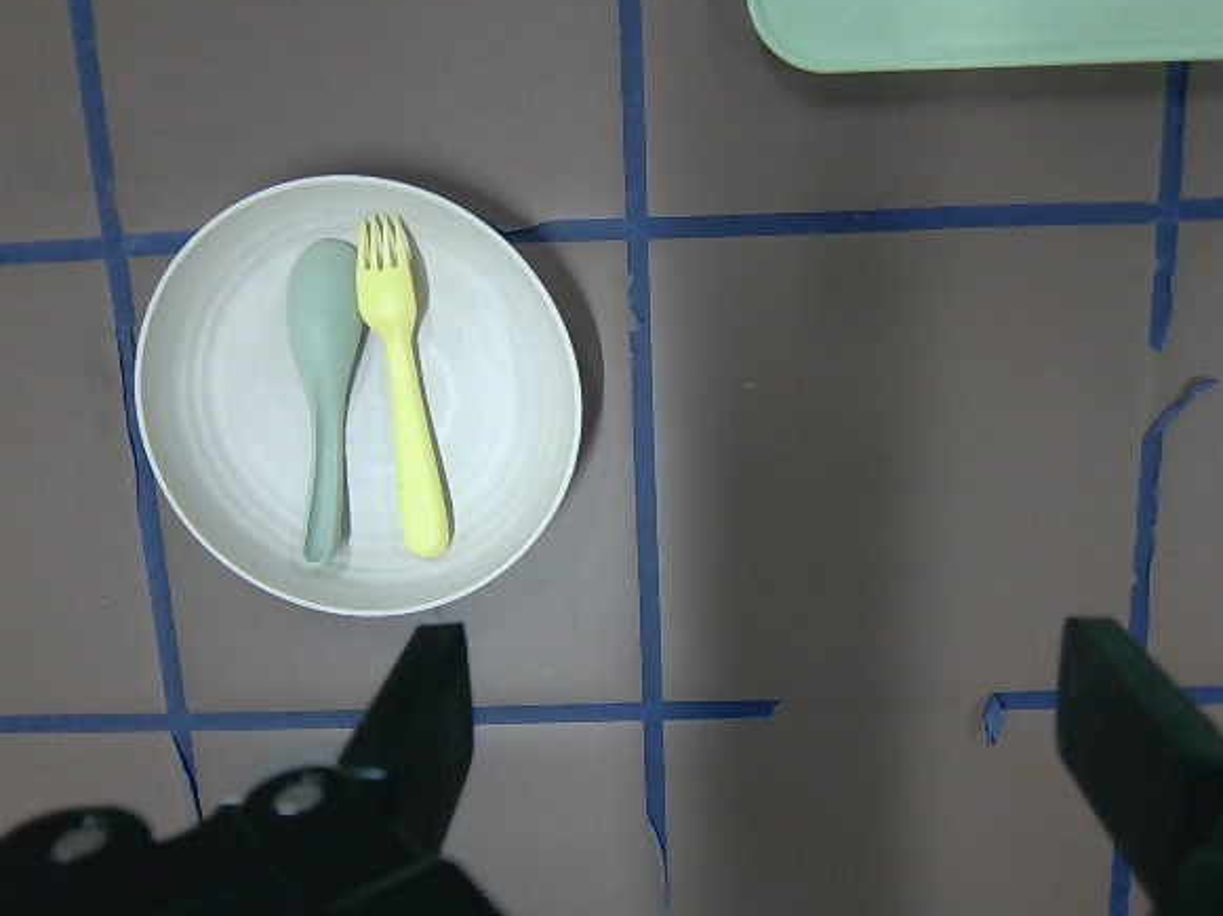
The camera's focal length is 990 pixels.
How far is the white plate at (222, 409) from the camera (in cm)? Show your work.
Physical size ≈ 20.0 cm
Edges: (135, 395), (579, 395)
Size in the image = 579 - 135 = 444 px
Depth = focal length × physical size / size in the image = 990 × 20.0 / 444 = 44.6 cm
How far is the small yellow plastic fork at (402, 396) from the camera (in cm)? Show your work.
Physical size ≈ 15.9 cm
Edges: (375, 215), (426, 557)
Size in the image = √((426 - 375)² + (557 - 215)²) = 346 px
Depth = focal length × physical size / size in the image = 990 × 15.9 / 346 = 45.5 cm
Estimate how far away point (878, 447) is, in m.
0.470
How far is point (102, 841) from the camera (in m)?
0.092
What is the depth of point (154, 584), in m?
0.487
